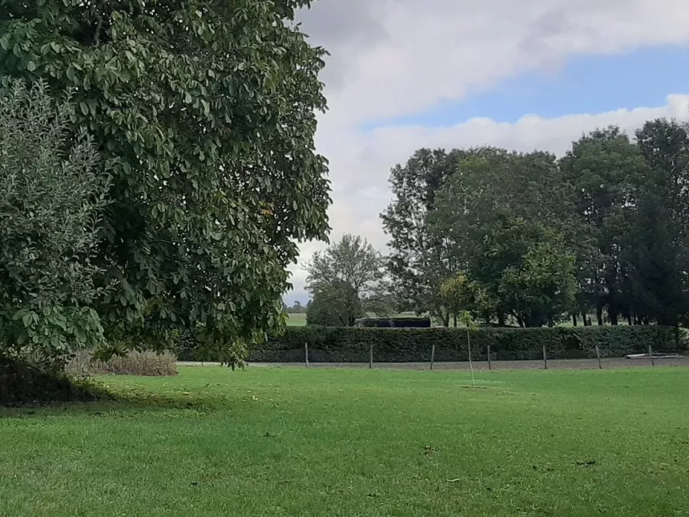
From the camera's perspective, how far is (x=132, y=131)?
1328cm

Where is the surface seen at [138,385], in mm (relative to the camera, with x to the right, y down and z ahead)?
(-5625, 3459, 24224)

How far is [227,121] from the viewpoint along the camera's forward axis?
15.5m

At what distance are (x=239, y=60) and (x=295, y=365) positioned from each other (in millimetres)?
30749

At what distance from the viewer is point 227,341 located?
58.6ft

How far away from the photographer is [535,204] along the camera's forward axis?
6559 centimetres

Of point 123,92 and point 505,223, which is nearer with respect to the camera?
point 123,92

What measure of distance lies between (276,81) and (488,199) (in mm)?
50663

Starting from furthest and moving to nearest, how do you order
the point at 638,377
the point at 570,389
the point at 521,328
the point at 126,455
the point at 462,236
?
1. the point at 462,236
2. the point at 521,328
3. the point at 638,377
4. the point at 570,389
5. the point at 126,455

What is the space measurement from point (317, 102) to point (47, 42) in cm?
675

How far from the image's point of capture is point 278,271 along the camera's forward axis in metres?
17.3

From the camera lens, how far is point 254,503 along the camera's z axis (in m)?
9.17

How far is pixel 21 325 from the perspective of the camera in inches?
514

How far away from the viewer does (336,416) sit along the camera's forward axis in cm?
1724

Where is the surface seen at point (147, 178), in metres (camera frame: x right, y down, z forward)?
(-3.18, -1.29, 14.15)

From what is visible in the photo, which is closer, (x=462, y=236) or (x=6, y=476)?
(x=6, y=476)

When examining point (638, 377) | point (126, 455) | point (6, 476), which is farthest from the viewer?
point (638, 377)

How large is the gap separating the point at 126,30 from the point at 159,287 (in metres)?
4.58

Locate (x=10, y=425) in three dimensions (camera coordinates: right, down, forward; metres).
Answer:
(-5.10, 2.54, 13.46)

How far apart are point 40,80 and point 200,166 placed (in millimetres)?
3665

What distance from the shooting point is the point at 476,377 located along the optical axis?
128 feet

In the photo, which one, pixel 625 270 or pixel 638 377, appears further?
pixel 625 270

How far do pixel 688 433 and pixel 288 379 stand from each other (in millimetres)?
16899
